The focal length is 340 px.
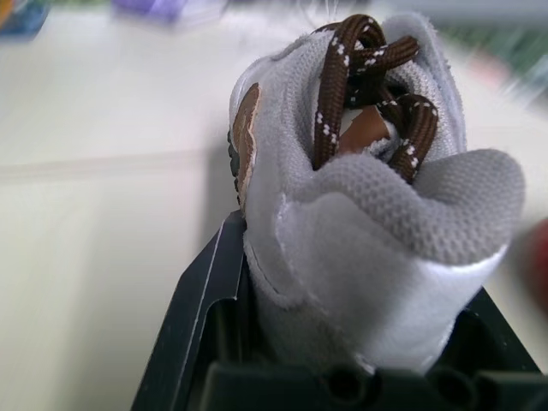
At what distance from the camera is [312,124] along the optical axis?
0.068 meters

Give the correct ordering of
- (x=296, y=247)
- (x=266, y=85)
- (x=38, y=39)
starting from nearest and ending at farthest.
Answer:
(x=296, y=247)
(x=266, y=85)
(x=38, y=39)

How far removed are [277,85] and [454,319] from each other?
5.8 cm

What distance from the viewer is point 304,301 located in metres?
0.057

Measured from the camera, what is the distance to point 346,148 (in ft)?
0.216

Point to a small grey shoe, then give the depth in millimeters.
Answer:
(369, 213), 52 millimeters

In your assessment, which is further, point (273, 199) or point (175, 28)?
point (175, 28)

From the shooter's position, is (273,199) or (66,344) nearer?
(273,199)

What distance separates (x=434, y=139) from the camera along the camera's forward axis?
2.51 inches

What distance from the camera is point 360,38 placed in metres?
0.072

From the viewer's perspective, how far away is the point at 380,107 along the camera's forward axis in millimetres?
71

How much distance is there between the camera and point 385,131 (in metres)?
0.067

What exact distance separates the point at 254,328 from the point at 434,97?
6.2 centimetres

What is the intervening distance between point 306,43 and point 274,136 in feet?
0.080

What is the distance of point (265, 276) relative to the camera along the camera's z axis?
63 mm

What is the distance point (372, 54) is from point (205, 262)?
55mm

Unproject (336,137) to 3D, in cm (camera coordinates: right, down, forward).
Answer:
(1.2, -1.3, 6.3)

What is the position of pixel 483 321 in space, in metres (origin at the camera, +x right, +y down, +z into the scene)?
(0.040, 0.022, 0.062)
